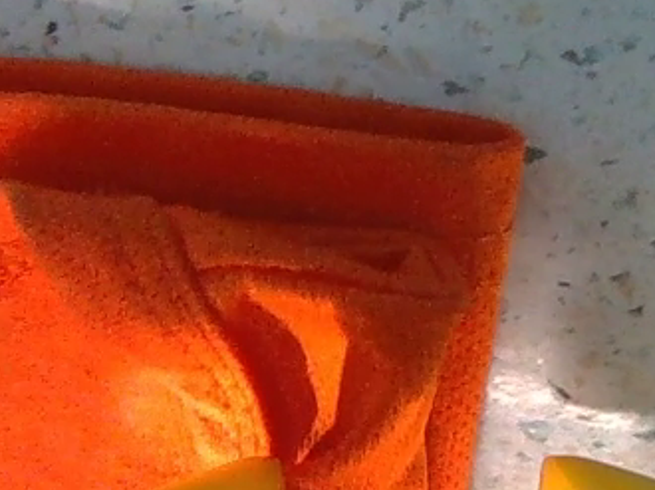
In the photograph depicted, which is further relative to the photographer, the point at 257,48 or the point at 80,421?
the point at 80,421

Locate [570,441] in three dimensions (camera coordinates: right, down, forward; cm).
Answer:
(3.3, 2.7, 10.4)

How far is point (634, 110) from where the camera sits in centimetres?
8.4

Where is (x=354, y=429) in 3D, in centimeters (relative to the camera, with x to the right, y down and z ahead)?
(0.3, 2.2, 9.6)

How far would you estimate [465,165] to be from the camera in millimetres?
89

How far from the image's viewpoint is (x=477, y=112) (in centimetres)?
9.0

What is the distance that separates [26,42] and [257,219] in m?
0.040

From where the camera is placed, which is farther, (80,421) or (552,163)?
(80,421)

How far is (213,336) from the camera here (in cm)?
9.9

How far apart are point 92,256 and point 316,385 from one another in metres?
0.032

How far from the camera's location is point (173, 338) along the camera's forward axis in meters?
0.101

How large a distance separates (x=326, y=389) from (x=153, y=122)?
0.040 meters

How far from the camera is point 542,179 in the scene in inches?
3.58

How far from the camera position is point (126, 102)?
0.103m

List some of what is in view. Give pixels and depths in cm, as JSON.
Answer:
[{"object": "folded fabric", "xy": [60, 300], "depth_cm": 10.7}]

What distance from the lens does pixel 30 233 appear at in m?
0.098
